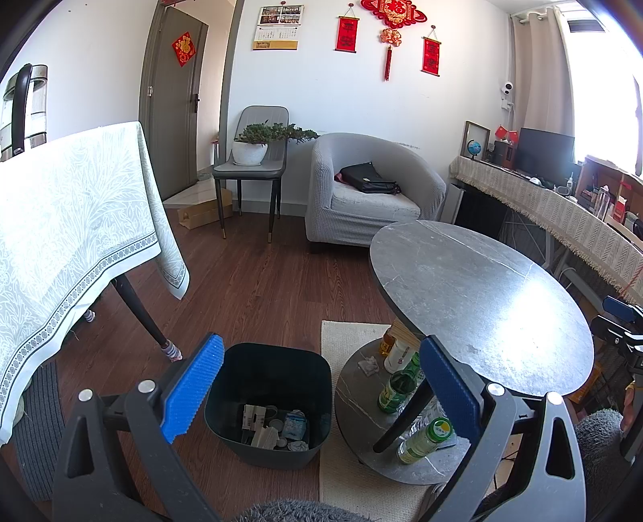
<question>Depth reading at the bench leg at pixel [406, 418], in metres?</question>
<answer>0.33 m</answer>
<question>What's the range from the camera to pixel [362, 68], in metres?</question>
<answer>1.27 m</answer>
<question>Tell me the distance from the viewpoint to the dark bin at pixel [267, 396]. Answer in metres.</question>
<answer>0.59 m</answer>
